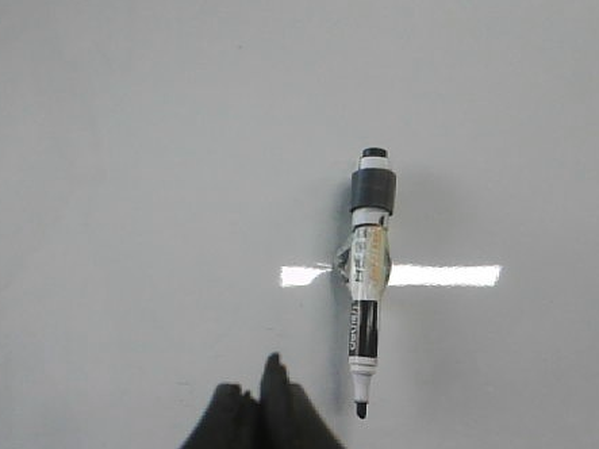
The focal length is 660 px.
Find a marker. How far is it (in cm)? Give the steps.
Position in the image: (364, 258)
Edge pixels: (355, 403), (371, 148)
Size in pixels = sqrt((371 - 355)**2 + (403 - 148)**2) = 256 px
Physical size ~ 13.3 cm
Depth = focal length * physical size / size in pixels = 660 * 13.3 / 256 = 34.3 cm
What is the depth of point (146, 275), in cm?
35.9
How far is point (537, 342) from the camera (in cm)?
36.3
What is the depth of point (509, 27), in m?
0.382
